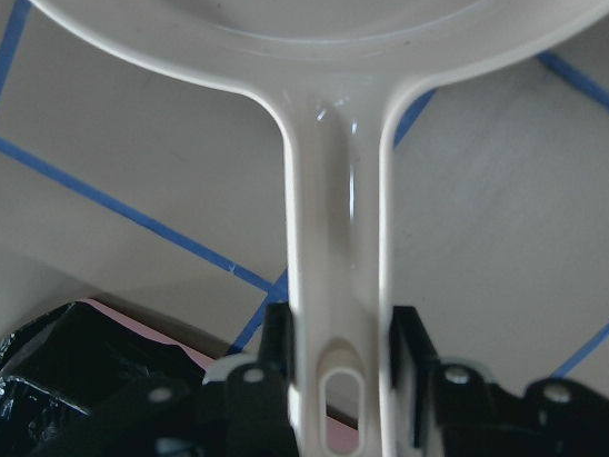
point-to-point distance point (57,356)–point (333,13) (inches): 12.4
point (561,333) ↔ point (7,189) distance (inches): 16.1
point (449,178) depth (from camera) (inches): 13.4
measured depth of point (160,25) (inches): 6.7
